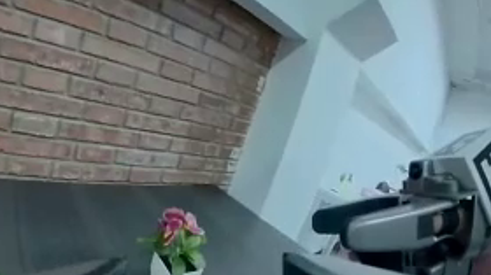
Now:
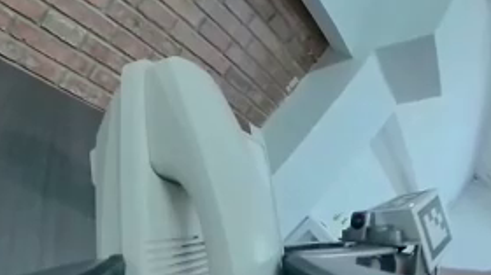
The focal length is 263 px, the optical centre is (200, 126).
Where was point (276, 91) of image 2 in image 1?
[249, 96]
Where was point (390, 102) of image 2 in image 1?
[354, 63]
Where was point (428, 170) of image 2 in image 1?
[407, 100]
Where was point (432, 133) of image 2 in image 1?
[400, 70]
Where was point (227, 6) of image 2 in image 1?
[177, 41]
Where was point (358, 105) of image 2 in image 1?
[328, 81]
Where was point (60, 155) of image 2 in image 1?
[89, 252]
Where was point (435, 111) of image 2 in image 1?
[396, 49]
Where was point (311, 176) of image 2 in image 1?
[308, 159]
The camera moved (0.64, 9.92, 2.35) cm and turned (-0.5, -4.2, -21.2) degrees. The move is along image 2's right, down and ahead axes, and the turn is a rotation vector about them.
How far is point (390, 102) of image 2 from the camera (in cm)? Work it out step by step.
Match in image 1: (354, 63)
Lens distortion: too large to triangulate
Estimated depth: about 100.2 cm
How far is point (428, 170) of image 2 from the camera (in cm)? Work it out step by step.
Match in image 1: (407, 100)
Lens distortion: too large to triangulate
Estimated depth: about 185.4 cm
